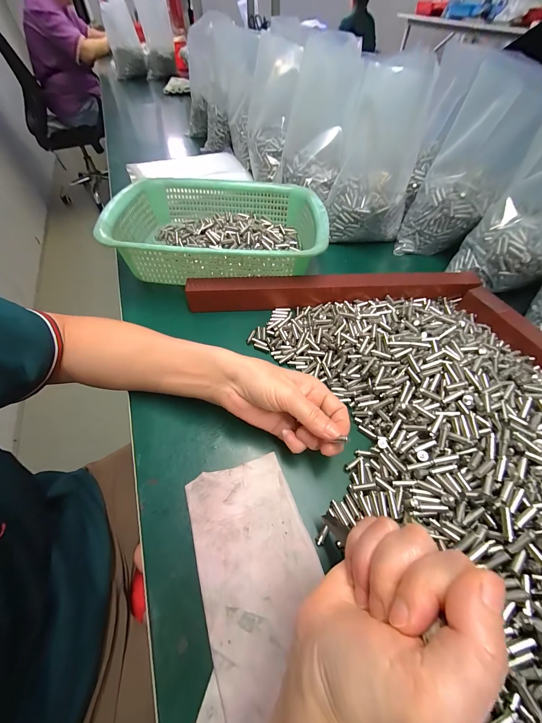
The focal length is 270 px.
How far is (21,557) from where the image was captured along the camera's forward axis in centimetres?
21.6

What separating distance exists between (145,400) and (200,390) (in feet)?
0.25

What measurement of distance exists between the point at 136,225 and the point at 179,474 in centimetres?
38.6

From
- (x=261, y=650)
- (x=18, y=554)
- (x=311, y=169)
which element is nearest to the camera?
(x=261, y=650)

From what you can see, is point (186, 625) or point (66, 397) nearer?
point (186, 625)

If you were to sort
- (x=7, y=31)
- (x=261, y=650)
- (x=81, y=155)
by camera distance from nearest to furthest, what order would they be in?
(x=261, y=650), (x=7, y=31), (x=81, y=155)

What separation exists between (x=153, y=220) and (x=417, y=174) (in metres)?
0.46

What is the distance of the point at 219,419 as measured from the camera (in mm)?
278

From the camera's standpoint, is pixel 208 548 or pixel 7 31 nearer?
pixel 208 548

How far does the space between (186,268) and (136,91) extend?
1397 millimetres

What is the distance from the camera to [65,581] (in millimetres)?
274

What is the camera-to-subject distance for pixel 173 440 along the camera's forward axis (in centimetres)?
26.3

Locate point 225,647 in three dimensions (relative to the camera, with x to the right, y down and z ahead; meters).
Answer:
(-0.031, 0.191, 0.179)

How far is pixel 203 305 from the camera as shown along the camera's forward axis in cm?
36.0

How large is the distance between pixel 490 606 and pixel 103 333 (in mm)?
329

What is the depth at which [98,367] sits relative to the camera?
0.27 metres

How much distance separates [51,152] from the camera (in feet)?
5.89

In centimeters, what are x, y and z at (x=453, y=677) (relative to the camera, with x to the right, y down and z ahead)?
(6.1, 10.6, 9.0)

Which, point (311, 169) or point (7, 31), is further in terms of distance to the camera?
point (7, 31)

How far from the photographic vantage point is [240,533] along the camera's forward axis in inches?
8.55

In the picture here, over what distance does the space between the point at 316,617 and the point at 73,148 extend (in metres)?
2.81

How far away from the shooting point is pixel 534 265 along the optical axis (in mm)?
339

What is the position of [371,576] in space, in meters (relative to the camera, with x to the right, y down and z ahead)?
(0.050, 0.106, 0.133)
